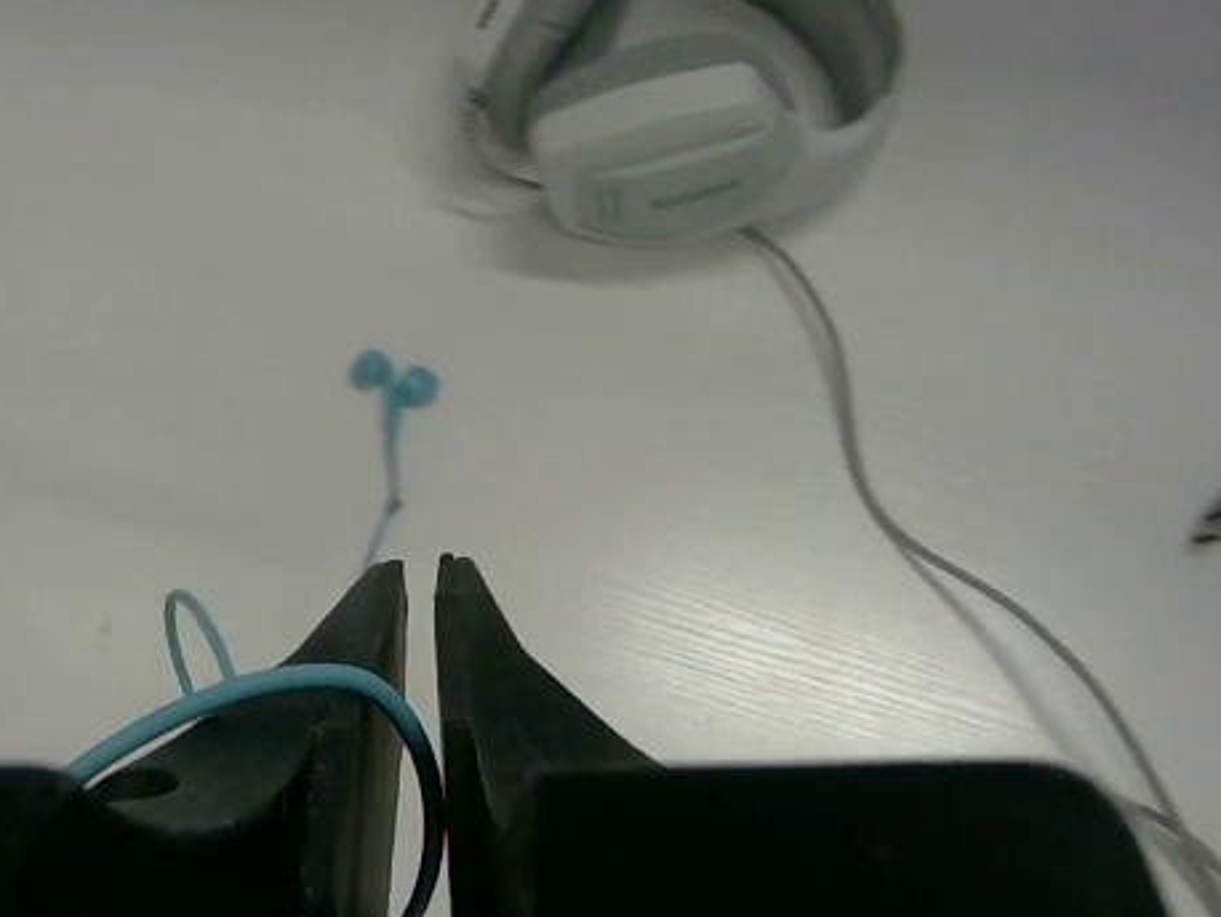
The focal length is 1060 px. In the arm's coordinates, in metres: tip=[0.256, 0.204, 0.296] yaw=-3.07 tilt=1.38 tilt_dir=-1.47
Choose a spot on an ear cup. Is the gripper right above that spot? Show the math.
Ear cup: at (670, 54)
Where the gripper would land: (532, 853)
Offset right in the image ~ 0.073 m
Offset up in the image ~ 0.288 m
Image right, in the arm's axes = (cos(yaw), sin(yaw)) = (cos(-3.07), sin(-3.07)) = (-0.997, -0.072)
Image up, in the arm's axes = (-sin(yaw), cos(yaw)) = (0.072, -0.997)
Move = offset right * image right + offset up * image up = 0.073 * (-0.997, -0.072) + 0.288 * (0.072, -0.997) = (-0.052, -0.292) m
New position = tip + move = (0.256, 0.204) + (-0.052, -0.292) = (0.204, -0.088) m
Distance to move = sqrt((-0.052)**2 + (-0.292)**2) = 0.297 m
Lined up (within 0.02 m)? 0.297 >= 0.02, so no
